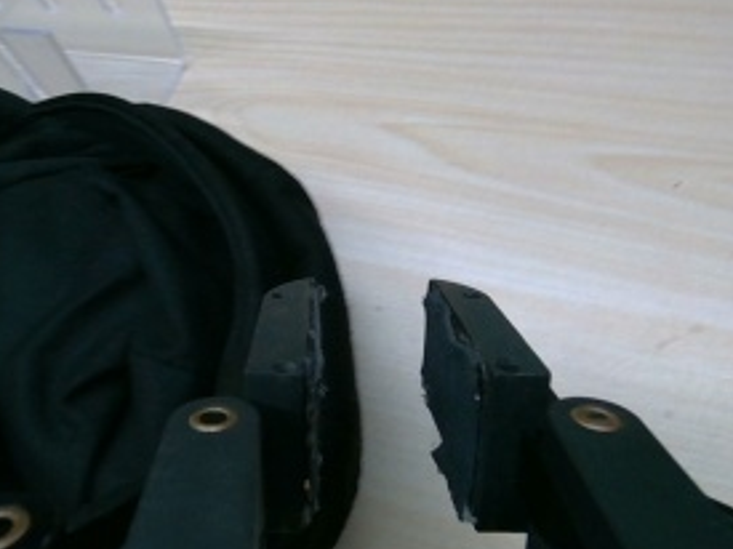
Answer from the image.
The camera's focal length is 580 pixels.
<question>i need the depth for the surface at 9,387</question>
<answer>about 18.3 cm</answer>
<question>Need the camera-distance difference: the surface at 425,427 minus the surface at 451,355.</question>
<answer>about 10.2 cm</answer>
<question>distance from the surface at 9,387 to the surface at 569,475?</question>
<answer>about 18.5 cm</answer>
<question>Estimate, in the real 3D scene, the distance from the surface at 22,14 to the surface at 134,25.</question>
<answer>about 7.0 cm</answer>
<question>What's the camera depth reading for the surface at 129,81?</question>
<answer>about 30.4 cm</answer>
<question>How far does the surface at 129,81 sit from the surface at 425,427?</question>
<answer>about 24.1 cm</answer>
<question>What is the depth value of the surface at 134,25?</question>
<answer>about 29.5 cm</answer>
